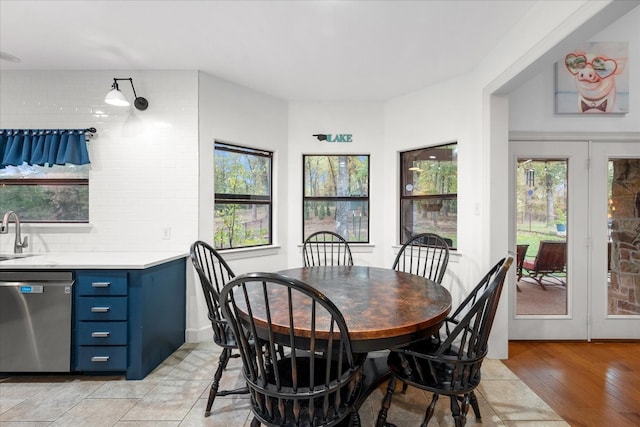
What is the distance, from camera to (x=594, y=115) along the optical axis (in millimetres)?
2977

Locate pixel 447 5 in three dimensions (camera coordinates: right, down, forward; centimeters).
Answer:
(84, -137, 207)

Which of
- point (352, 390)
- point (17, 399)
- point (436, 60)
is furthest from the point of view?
point (436, 60)

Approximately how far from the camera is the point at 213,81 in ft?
10.3

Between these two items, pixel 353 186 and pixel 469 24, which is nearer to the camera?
pixel 469 24

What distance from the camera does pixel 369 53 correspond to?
2.70 m

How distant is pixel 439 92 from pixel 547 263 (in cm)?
201

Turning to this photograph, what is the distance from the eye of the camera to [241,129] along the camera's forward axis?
134 inches

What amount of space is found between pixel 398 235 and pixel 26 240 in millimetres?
3743

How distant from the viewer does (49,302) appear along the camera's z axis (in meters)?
2.30

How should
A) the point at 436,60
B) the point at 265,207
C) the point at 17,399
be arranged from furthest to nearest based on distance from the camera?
the point at 265,207 → the point at 436,60 → the point at 17,399

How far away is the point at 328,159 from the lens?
3881mm

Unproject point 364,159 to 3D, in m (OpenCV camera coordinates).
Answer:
(0.55, -0.67, 3.87)

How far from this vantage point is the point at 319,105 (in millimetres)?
3777

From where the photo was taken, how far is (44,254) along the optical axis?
115 inches

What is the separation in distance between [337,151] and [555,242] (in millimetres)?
2436

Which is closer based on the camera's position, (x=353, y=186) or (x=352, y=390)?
(x=352, y=390)

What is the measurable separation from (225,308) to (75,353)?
1.87 m

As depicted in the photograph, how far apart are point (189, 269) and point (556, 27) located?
3357mm

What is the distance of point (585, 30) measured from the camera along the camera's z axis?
1746 millimetres

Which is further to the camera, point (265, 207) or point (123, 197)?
point (265, 207)

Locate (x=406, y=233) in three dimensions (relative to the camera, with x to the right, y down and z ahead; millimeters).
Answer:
(1017, 235, 3689)

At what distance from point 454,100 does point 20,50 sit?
393 cm
